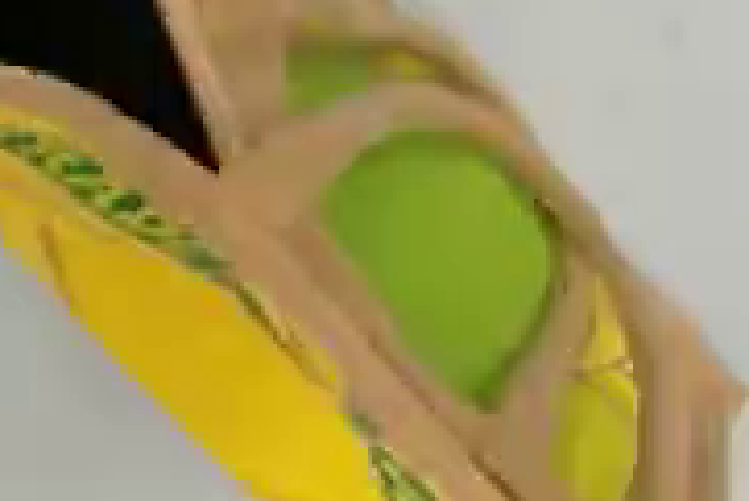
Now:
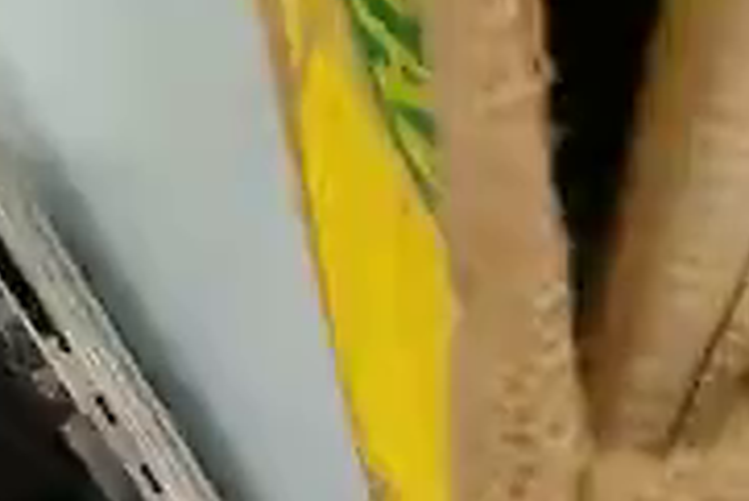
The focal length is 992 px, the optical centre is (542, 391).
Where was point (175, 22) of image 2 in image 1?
out of view
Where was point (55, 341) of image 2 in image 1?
out of view
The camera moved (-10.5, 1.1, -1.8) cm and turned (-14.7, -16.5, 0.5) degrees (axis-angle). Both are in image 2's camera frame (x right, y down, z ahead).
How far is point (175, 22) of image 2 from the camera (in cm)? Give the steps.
In image 1: out of view, so can't triangulate
Depth ≈ 55.7 cm
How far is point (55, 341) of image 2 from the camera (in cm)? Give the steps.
In image 1: out of view, so can't triangulate
Depth ≈ 56.2 cm
